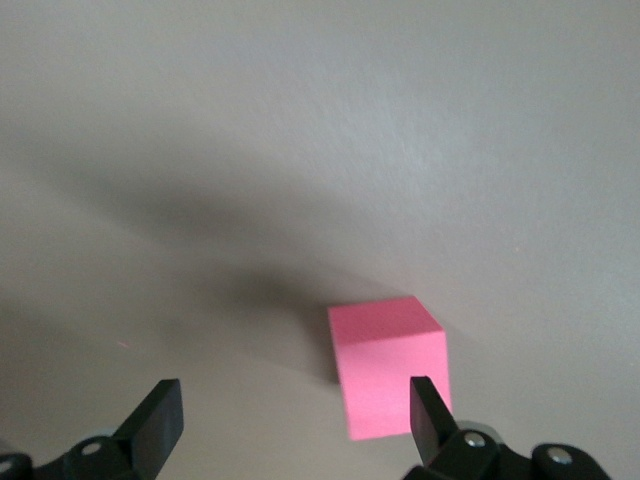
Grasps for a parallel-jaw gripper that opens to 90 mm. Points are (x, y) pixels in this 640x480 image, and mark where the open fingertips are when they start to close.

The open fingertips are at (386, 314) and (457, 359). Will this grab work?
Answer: No

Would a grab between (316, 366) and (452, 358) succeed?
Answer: Yes

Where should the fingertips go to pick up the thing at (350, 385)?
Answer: [[320, 369], [449, 351]]

